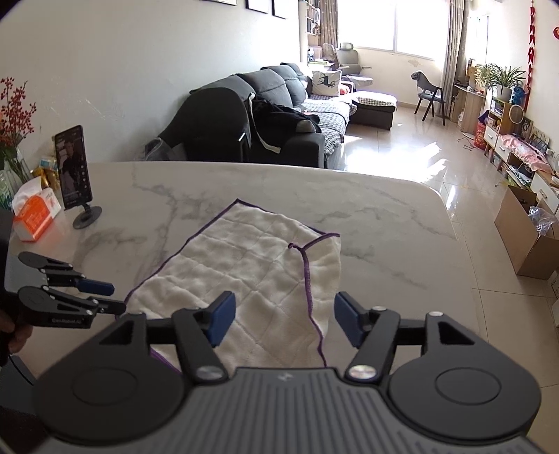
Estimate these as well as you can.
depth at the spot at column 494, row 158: 230.8cm
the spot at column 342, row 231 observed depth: 39.8cm
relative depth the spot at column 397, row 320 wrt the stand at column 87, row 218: -37.5cm
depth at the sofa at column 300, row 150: 123.6cm
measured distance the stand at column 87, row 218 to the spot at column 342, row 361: 57.5cm
